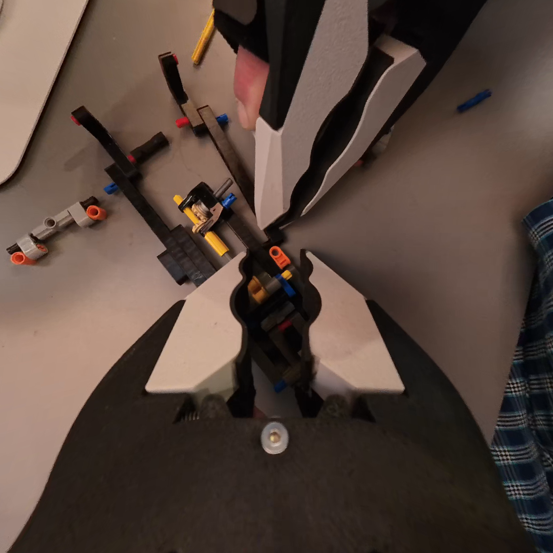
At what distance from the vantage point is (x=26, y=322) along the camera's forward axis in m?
0.144

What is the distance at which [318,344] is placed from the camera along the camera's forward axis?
7.5 cm

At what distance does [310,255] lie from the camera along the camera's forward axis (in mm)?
124

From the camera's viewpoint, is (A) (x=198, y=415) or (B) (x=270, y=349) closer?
(A) (x=198, y=415)

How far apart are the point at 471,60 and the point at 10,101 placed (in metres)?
0.317

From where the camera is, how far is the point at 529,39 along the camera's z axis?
0.174 metres

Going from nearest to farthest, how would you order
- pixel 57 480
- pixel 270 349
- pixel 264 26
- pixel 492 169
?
pixel 57 480
pixel 264 26
pixel 270 349
pixel 492 169

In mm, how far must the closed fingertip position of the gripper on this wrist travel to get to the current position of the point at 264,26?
101

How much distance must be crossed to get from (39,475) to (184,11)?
1.026ft

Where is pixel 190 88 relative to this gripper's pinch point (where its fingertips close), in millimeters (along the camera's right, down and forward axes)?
(-59, -112, 6)

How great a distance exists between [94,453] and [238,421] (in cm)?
3.2

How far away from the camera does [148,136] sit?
6.09 inches

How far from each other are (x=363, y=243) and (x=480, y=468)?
130mm

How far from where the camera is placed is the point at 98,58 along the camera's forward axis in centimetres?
15.5

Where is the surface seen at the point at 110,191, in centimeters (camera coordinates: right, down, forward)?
(-10.5, -5.4, 14.7)

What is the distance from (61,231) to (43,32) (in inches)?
5.09

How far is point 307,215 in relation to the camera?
159 mm

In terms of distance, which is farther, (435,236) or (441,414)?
(435,236)

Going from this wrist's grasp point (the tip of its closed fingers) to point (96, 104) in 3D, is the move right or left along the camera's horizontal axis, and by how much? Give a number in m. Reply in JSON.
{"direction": "left", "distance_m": 0.119}

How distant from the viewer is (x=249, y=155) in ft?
0.520

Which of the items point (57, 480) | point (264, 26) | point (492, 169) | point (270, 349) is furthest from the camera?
point (492, 169)

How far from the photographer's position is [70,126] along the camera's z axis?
0.152 meters

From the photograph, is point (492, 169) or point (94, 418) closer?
point (94, 418)

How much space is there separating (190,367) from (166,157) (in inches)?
5.74

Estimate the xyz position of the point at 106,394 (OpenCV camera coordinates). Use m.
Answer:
(-0.045, 0.031, 0.061)

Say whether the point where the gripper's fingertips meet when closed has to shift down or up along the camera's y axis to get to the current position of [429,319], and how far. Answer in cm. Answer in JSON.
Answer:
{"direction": "down", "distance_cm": 4.5}

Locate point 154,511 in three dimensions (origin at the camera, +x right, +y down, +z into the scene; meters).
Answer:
(-0.021, 0.040, 0.040)
